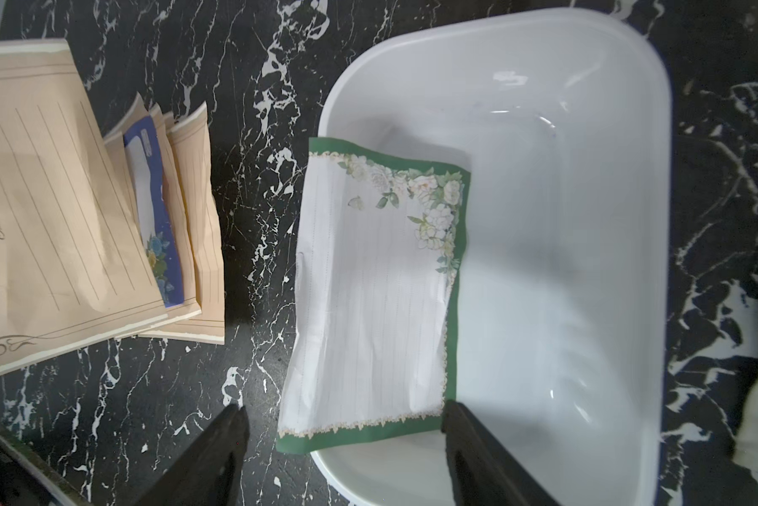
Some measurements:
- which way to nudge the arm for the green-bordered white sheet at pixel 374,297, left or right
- right
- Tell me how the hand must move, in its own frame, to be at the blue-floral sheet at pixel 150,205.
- left 18.6 cm, then up 0.8 cm, then forward 19.5 cm
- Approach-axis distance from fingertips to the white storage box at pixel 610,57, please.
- ~9.4 cm
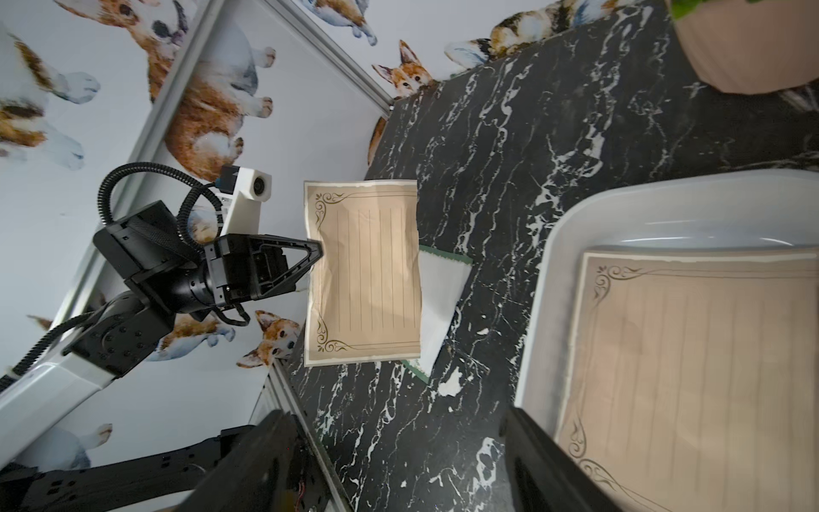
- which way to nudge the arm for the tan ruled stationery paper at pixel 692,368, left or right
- right
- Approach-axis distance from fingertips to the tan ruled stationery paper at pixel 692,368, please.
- ~8.9 cm
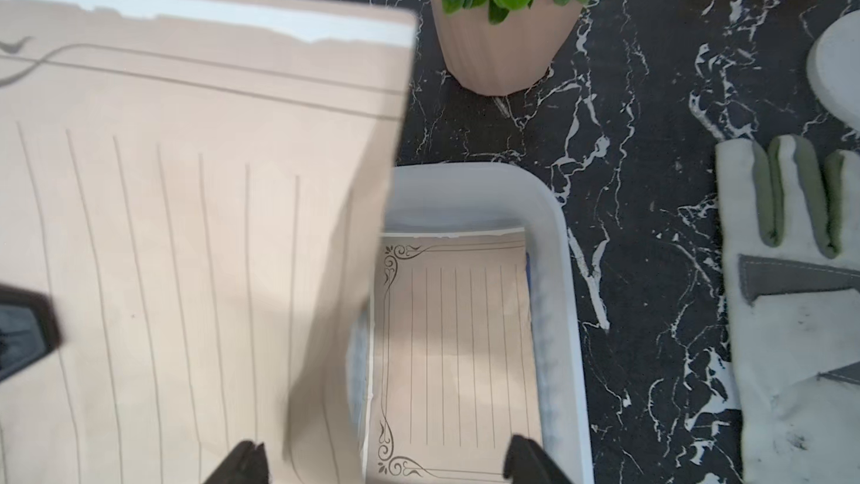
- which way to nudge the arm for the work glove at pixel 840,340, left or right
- right
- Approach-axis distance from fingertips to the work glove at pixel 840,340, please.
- ~15.4 cm
